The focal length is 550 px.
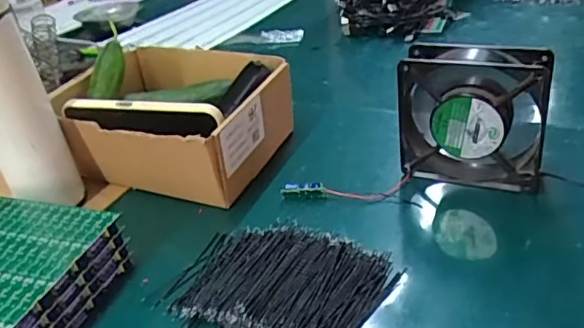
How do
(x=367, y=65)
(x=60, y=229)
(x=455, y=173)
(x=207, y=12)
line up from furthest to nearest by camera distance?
(x=207, y=12) → (x=367, y=65) → (x=455, y=173) → (x=60, y=229)

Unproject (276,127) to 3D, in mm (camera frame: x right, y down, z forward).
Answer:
(-17, -38, 586)

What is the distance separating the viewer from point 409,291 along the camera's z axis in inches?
15.82

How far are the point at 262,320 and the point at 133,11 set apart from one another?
0.816 meters

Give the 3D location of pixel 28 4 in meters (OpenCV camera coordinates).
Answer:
(-0.403, -0.245, 0.844)

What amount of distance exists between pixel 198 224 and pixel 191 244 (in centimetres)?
2.8

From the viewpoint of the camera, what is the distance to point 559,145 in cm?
52.9

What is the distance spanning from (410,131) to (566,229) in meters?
0.154

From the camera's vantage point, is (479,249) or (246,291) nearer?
(246,291)

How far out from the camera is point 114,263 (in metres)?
0.452

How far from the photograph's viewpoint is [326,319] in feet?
1.271

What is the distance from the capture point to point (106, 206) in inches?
21.94

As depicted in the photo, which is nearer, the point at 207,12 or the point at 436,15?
the point at 436,15

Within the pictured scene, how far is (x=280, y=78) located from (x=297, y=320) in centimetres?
28.0

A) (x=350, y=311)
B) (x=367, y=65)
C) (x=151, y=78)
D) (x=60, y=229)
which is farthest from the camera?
(x=367, y=65)

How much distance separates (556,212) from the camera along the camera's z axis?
0.460 metres

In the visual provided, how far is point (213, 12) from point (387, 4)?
42.3 centimetres

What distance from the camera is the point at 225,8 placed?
44.33 inches

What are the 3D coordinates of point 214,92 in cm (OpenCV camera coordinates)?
(-8.5, -7.9, 60.9)

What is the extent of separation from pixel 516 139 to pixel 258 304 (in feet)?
1.154

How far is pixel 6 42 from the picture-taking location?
45.4cm

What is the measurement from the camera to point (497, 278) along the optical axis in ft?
1.341

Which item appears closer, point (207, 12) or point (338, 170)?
point (338, 170)
